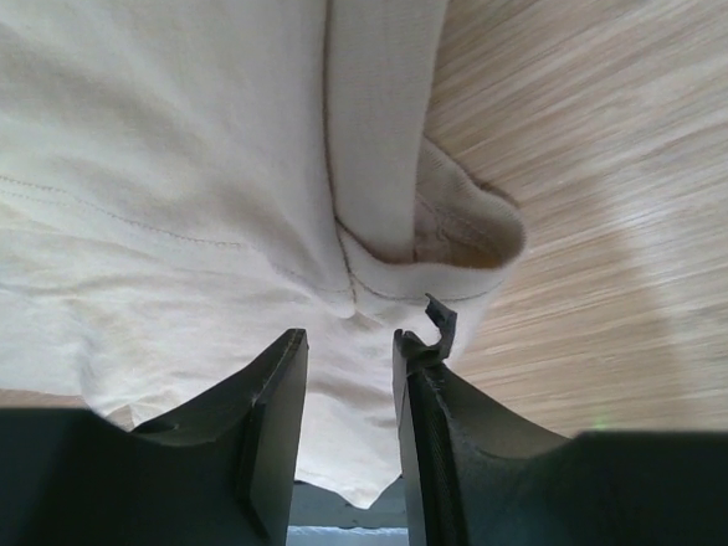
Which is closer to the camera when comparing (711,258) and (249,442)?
(249,442)

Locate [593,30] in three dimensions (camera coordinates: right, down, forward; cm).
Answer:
(4.6, -4.9, 9.8)

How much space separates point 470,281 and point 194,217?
8.5 centimetres

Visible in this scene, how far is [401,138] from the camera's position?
11.6cm

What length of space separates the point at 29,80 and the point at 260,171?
63 mm

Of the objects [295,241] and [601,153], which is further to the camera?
[295,241]

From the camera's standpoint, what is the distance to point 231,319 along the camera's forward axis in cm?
21.2

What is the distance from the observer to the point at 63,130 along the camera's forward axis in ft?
0.432

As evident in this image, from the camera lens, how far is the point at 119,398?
0.281 meters

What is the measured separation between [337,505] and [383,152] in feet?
1.270

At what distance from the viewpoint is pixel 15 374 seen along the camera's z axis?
0.324 meters

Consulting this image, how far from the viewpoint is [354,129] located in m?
0.116

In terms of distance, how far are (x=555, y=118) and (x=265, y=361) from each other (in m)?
0.087

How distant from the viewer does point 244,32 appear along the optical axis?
4.07 inches

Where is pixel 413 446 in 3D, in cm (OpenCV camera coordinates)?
(1.0, 3.4, 9.5)

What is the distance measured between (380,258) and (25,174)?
113 mm

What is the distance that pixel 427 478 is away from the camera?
0.076 meters

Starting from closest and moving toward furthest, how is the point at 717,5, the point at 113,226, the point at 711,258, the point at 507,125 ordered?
1. the point at 717,5
2. the point at 507,125
3. the point at 711,258
4. the point at 113,226

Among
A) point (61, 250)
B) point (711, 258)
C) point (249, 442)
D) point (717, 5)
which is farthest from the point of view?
point (61, 250)

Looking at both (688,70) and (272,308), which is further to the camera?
(272,308)

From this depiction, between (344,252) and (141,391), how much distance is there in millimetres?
197

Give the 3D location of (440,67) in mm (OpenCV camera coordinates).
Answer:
(17, -46, 109)

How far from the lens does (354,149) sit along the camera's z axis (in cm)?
11.9
